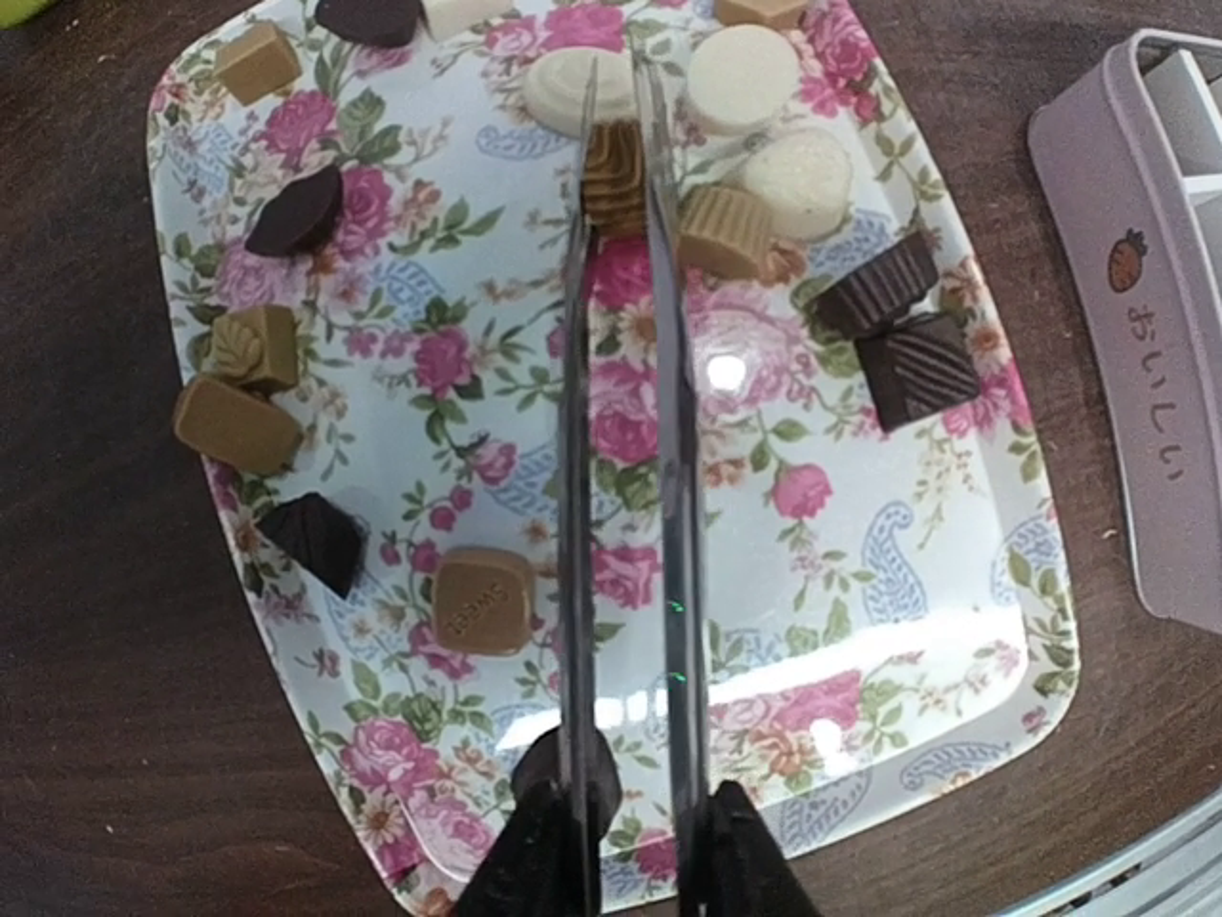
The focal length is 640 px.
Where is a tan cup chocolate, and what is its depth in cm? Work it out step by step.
Location: (485, 583)
Edges: (484, 549), (484, 654)
Span in the image = 654 - 549 = 105 px
Actual span ≈ 2.7 cm
Distance = focal length × actual span / span in the image = 640 × 2.7 / 105 = 16.5 cm
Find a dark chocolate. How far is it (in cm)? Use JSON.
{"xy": [298, 218], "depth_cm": 14.9}
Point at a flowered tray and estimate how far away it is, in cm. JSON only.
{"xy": [892, 644], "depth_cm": 16.4}
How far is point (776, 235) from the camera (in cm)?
15.8
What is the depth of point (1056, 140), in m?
0.148
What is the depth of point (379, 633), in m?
0.166
